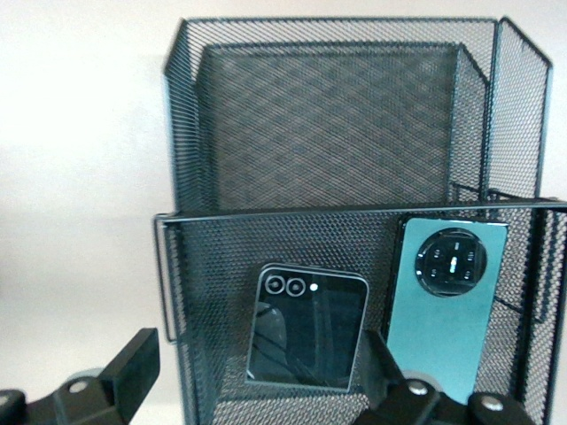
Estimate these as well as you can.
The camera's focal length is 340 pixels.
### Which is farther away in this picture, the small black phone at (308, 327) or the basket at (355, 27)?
the basket

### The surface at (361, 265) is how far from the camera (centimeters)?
24 centimeters

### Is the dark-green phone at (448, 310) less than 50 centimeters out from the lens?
yes

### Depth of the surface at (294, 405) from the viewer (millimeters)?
307 millimeters

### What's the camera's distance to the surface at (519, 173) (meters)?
0.24 meters

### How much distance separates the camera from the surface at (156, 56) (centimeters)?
32 centimeters

